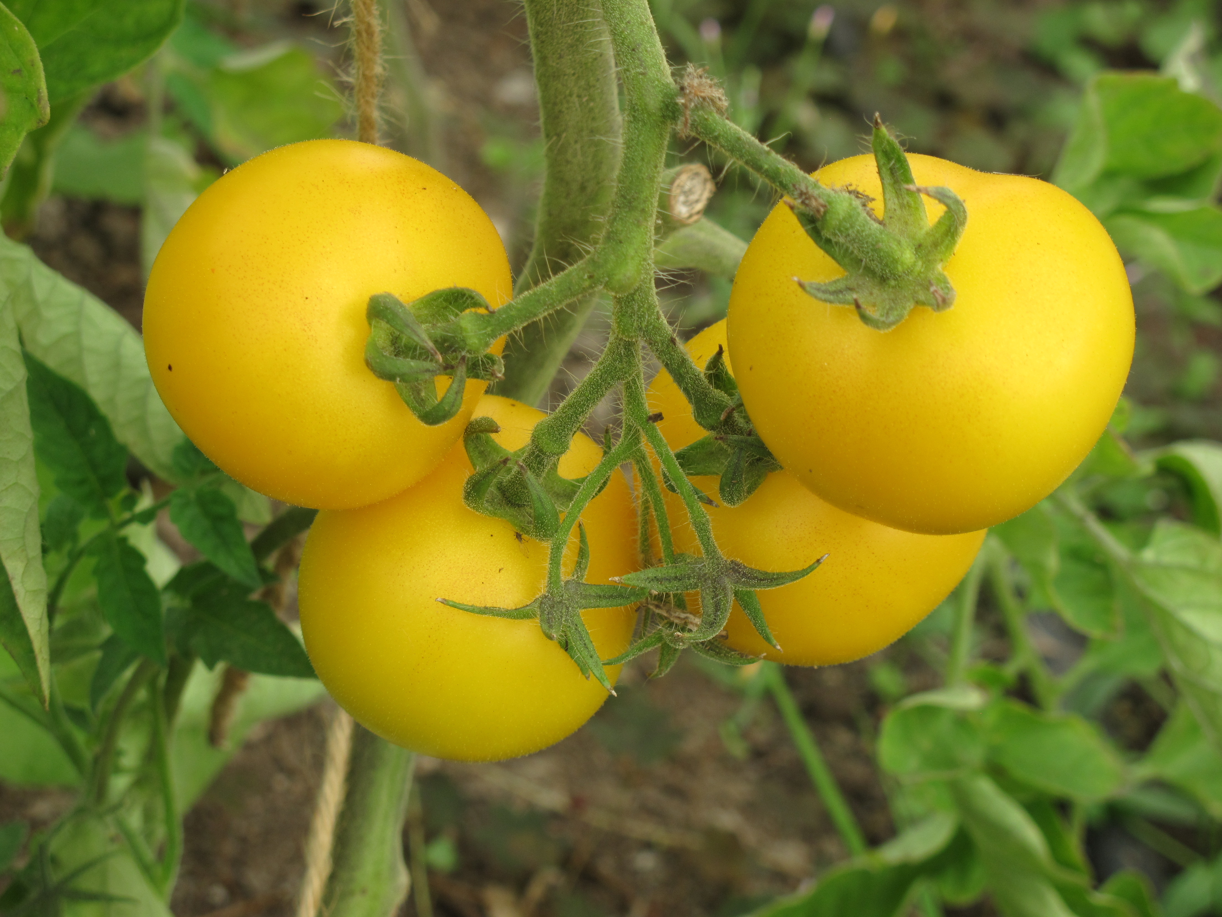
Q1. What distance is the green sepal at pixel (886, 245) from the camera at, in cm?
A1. The camera is separated from the green sepal at pixel (886, 245) by 21.6 cm.

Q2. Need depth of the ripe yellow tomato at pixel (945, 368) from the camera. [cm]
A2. The scene depth at the ripe yellow tomato at pixel (945, 368) is 22.5 cm.

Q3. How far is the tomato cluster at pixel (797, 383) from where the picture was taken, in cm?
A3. The z-distance from the camera to the tomato cluster at pixel (797, 383) is 23.1 cm.

